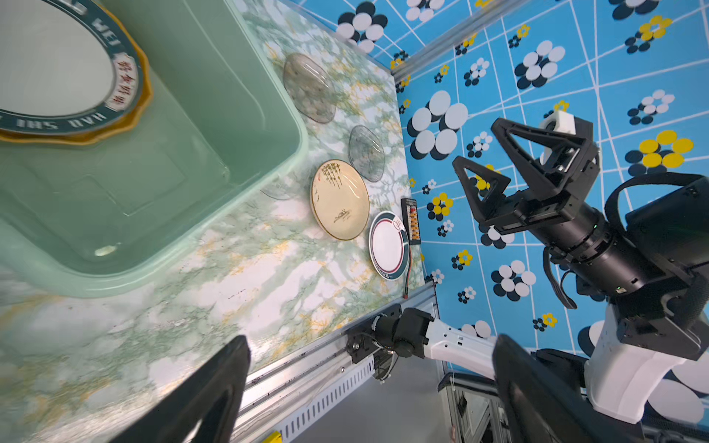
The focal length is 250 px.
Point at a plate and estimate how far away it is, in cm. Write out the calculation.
Position in the image: (338, 189)
Edges: (339, 160), (339, 239)
Apparent size = 239 - 160 = 79 px
Real size ~ 18.1 cm
Distance = focal length * real size / apparent size = 250 * 18.1 / 79 = 57.3 cm
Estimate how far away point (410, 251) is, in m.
0.815
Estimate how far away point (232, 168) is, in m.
0.415
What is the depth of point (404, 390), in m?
0.678
